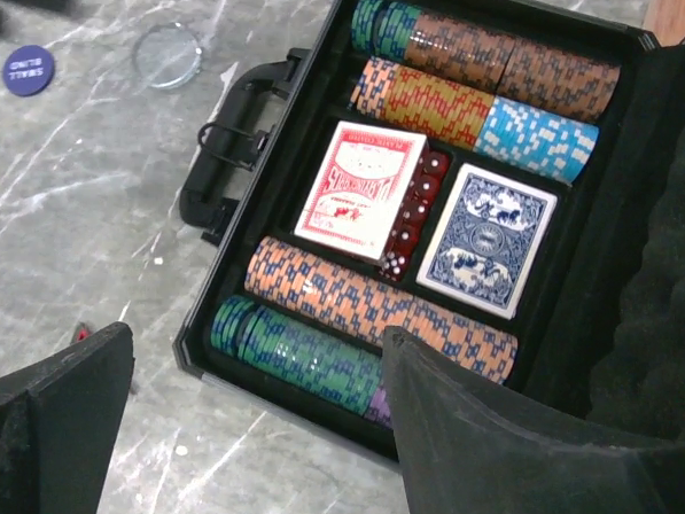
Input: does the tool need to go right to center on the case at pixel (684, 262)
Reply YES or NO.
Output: YES
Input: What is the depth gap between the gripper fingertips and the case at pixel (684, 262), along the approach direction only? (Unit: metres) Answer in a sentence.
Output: Along the gripper's pointing direction, the case at pixel (684, 262) lies ahead of the fingertips by 0.090 m.
